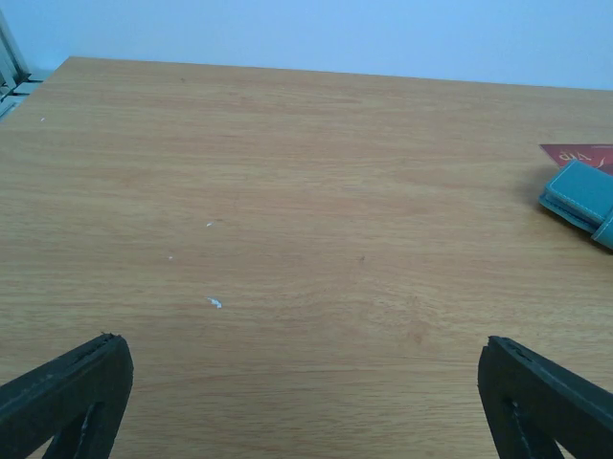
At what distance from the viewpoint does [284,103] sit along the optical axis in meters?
0.368

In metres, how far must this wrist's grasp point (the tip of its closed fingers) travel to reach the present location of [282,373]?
0.094

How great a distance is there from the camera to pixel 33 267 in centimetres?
21.4

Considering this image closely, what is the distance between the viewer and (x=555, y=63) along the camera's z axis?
16.75 inches

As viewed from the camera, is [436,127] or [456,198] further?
[436,127]

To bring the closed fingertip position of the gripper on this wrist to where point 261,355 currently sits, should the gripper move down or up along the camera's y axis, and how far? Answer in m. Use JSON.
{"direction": "down", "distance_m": 0.030}

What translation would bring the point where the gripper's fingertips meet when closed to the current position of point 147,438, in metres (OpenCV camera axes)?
(-0.066, 0.056, 0.062)

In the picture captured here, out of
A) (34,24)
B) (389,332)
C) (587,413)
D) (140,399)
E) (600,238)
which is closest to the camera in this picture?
(587,413)

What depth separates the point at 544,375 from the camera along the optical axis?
7.2 cm

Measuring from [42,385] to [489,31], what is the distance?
1.560 feet

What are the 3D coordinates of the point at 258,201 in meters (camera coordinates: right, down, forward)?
(-0.032, -0.018, 0.266)

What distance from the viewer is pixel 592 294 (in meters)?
0.229

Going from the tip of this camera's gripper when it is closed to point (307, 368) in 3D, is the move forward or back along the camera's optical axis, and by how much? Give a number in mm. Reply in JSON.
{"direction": "forward", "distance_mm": 88}

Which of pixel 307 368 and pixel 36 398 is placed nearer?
pixel 36 398

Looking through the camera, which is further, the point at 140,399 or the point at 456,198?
the point at 456,198

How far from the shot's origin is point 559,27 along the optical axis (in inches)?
15.60

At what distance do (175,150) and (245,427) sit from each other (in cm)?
21.9

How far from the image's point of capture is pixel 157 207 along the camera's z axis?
0.837 feet

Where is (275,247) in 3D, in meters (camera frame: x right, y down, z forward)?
(-0.018, 0.013, 0.237)

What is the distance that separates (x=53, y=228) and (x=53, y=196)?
0.032m

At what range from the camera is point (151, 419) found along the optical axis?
0.162 metres

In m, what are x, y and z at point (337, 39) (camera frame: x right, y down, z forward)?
(0.037, -0.201, 0.401)

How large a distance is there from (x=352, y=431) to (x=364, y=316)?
6.0cm

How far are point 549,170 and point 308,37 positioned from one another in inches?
10.58

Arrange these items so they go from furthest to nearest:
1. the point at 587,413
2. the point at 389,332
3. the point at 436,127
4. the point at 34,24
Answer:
1. the point at 34,24
2. the point at 436,127
3. the point at 389,332
4. the point at 587,413

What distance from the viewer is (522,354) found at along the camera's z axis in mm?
82

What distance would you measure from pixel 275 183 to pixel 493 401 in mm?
219
